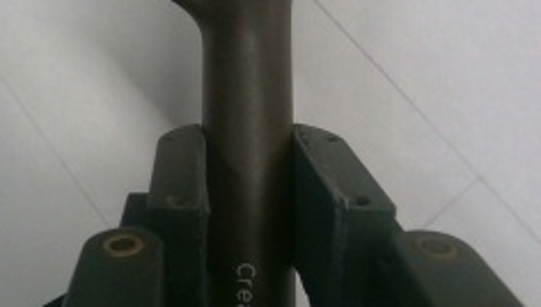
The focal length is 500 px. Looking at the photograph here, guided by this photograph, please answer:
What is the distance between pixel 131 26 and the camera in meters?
0.152

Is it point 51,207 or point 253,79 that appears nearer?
point 253,79

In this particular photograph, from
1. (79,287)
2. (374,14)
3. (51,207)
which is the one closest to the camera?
(79,287)

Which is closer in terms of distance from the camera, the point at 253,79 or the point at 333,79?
the point at 253,79

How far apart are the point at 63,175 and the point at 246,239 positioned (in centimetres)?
7.7

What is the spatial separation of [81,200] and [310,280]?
81 millimetres

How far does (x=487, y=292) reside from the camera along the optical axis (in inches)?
2.57

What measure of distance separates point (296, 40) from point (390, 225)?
94mm

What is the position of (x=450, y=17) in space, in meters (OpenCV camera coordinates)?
(0.056, -0.043, 0.164)

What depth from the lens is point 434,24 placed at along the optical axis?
163 millimetres

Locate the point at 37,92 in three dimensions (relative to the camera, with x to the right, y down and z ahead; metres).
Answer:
(-0.071, -0.018, 0.143)

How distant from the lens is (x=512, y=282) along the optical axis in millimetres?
148

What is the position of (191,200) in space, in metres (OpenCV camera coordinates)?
(-0.012, 0.007, 0.073)

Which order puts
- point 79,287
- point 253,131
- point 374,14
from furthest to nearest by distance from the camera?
point 374,14, point 253,131, point 79,287

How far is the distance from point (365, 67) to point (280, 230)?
0.083 metres

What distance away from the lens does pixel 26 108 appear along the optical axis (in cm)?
14.2

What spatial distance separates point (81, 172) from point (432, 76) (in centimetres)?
10.9

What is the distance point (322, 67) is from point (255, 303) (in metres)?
0.089

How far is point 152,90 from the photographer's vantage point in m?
0.148

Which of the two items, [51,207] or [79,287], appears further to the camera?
[51,207]

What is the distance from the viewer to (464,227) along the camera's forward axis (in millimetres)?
149

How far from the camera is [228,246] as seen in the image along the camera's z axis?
0.087m

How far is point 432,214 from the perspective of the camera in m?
0.149
